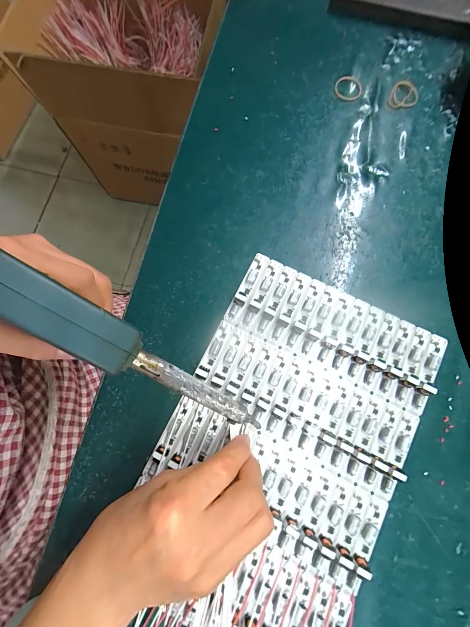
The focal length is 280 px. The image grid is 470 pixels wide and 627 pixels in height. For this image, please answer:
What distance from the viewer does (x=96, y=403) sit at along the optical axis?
253 mm

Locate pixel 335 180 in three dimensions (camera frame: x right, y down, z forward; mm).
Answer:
(105, -140, 295)

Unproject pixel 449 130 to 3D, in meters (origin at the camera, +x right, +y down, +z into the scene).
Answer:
(0.231, -0.196, 0.303)

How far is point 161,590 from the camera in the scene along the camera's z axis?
0.522 ft

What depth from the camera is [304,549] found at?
22.1 cm

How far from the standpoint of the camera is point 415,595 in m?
0.219

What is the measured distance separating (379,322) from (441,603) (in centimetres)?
22.2

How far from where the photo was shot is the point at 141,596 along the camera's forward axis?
162mm

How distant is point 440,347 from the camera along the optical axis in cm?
25.4

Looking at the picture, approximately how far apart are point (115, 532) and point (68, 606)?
0.052 meters

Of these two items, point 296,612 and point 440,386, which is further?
point 440,386

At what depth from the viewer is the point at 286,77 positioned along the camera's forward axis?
0.323m

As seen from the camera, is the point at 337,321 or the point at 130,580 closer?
the point at 130,580

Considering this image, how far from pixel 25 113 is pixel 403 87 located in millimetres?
1311

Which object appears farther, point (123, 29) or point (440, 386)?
point (123, 29)

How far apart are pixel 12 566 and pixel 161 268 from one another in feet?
1.024

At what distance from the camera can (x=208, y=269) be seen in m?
0.279

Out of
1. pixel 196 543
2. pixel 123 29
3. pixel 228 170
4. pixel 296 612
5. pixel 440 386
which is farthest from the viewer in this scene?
pixel 123 29

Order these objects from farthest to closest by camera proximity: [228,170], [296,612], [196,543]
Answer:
1. [228,170]
2. [296,612]
3. [196,543]

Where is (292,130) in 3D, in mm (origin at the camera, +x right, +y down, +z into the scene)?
(63, -202, 310)

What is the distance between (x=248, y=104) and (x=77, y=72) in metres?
0.533

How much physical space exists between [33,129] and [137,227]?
533mm

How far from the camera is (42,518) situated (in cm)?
26.8
